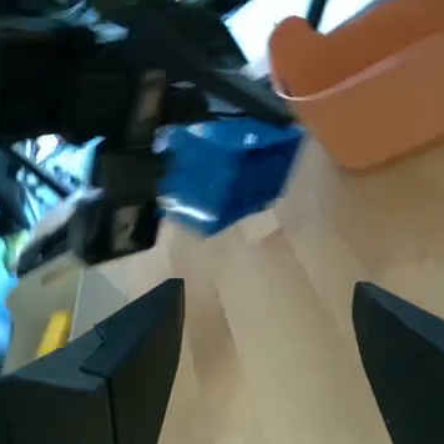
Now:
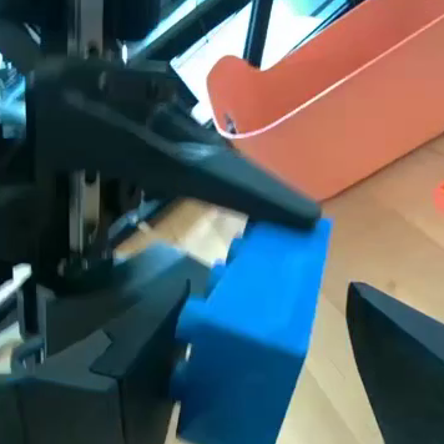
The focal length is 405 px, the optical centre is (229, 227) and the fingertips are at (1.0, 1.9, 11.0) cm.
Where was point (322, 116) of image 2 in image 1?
[377, 87]
